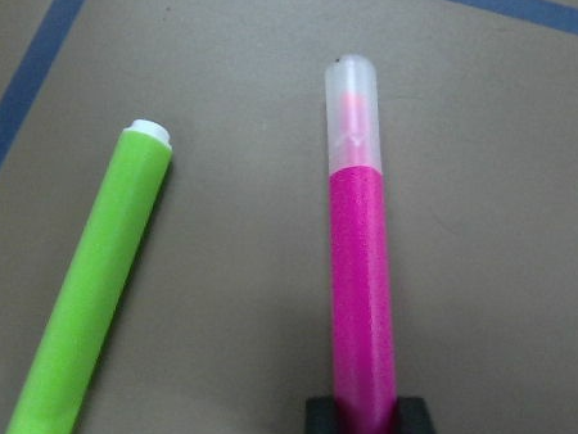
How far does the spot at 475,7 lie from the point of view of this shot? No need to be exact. about 199 millimetres
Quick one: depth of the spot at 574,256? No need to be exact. about 172 millimetres
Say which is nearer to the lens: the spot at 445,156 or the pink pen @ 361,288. the pink pen @ 361,288
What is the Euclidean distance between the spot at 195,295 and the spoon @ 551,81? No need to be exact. not visible
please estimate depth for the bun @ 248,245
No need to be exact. not visible
